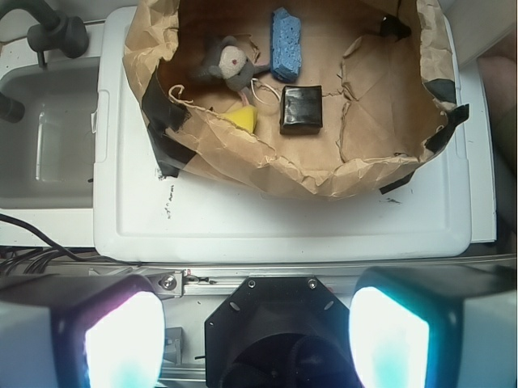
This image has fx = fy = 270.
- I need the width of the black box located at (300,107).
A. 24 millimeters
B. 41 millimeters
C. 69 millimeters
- B
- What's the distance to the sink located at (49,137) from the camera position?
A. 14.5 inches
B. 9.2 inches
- A
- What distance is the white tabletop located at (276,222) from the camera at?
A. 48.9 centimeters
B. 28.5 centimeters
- B
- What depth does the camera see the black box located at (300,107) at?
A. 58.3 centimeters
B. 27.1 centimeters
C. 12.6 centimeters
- B
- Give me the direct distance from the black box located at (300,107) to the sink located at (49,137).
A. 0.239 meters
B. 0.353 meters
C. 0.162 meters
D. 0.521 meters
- B
